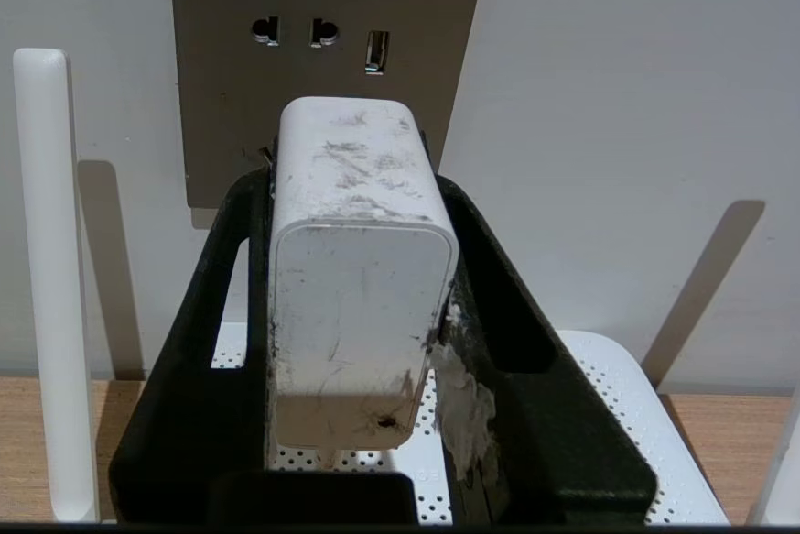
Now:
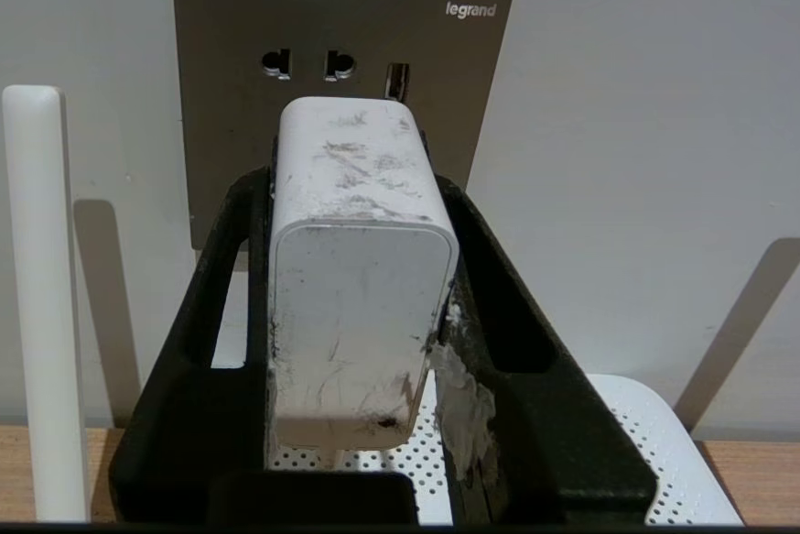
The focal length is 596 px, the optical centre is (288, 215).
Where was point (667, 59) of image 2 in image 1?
[630, 29]
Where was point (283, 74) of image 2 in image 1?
[272, 41]
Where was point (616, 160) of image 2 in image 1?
[584, 125]
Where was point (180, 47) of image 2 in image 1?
[176, 15]
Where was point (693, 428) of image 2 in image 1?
[659, 383]
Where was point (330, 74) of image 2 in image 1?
[316, 41]
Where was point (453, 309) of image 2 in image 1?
on the gripper
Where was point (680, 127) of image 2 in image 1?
[643, 94]
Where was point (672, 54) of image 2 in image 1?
[635, 24]
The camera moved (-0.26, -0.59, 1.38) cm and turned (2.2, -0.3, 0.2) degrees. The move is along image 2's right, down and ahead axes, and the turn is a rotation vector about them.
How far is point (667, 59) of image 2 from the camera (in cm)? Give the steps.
Match in image 1: (630, 29)
Lens distortion: small
Corrected for the turn = (630, 29) rotated by (-2.2, 0.3, -0.2) degrees = (630, 52)
Parallax in x = 630 - 667 = -37 px
Pixels from centre = 630 - 288 = 342 px
Depth = (focal length * move right - pixels from centre * move ahead) / parallax = (596 * (-0.26) - 342 * 1.38) / (-37) = (-154.96 - 471.96) / (-37) = -626.92 / (-37) = 16.9 cm
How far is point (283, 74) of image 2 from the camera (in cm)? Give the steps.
Match in image 1: (272, 41)
Lens distortion: small
Corrected for the turn = (272, 41) rotated by (-2.2, 0.3, -0.2) degrees = (275, 66)
Parallax in x = 275 - 283 = -8 px, too small to triangulate
Estimated depth ≈ 15.9 cm
